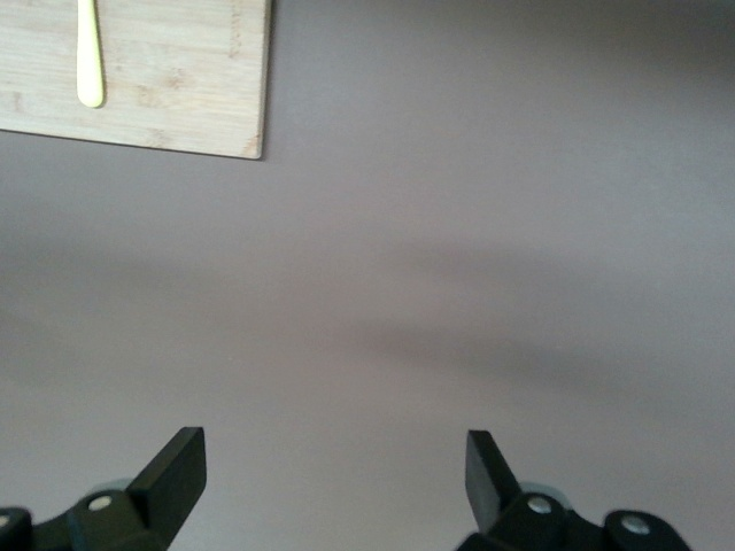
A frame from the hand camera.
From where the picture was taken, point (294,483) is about 54 centimetres away.
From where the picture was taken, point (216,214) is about 46 centimetres away.
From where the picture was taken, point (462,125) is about 43 centimetres away.
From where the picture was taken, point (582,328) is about 47 centimetres away.
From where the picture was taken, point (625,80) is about 41 centimetres away.
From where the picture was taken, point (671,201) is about 44 centimetres away.
